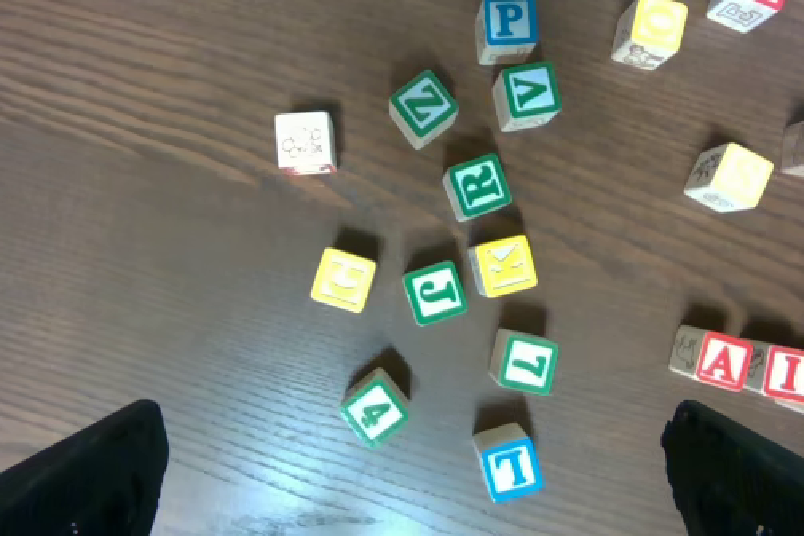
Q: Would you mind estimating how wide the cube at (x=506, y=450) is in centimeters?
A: 3.2 cm
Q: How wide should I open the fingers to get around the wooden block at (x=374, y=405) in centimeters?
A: 3.4 cm
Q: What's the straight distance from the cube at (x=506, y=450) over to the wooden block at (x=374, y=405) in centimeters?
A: 7.8 cm
